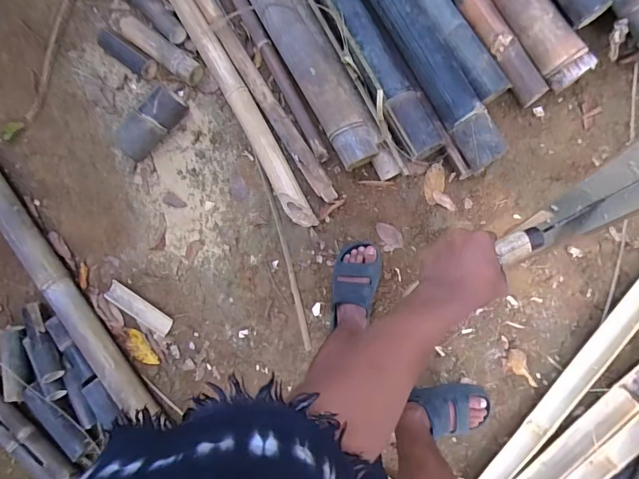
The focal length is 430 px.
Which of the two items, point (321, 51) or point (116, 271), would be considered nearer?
point (321, 51)

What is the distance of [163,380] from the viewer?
126.6 centimetres

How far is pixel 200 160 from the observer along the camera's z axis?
119.8 cm

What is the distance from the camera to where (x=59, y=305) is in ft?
3.936

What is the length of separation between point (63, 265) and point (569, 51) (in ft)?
4.685

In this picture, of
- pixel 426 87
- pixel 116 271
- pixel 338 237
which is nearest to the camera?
pixel 426 87

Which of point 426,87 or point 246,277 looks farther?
point 246,277

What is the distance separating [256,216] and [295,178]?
164 millimetres

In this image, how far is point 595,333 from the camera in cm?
101.0

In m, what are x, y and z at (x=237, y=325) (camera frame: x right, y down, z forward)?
(-0.233, 0.244, 1.211)

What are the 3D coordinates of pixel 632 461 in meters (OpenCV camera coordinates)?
(0.701, 0.499, 0.955)

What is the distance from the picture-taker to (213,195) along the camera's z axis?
3.934 ft

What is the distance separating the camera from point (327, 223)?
3.697 ft

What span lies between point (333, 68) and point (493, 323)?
29.56 inches

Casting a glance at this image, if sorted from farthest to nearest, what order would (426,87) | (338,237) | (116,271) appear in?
(116,271) > (338,237) > (426,87)

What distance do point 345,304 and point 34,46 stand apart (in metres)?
1.200

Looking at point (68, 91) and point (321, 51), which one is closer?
point (321, 51)

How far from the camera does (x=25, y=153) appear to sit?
1.298m

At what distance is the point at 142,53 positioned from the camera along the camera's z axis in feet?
3.859

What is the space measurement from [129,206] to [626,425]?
1406 mm

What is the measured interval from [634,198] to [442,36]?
2.324ft

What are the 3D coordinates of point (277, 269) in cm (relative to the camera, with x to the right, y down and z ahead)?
(-11.5, 8.1, 116.1)

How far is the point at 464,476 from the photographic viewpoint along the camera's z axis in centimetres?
108.4
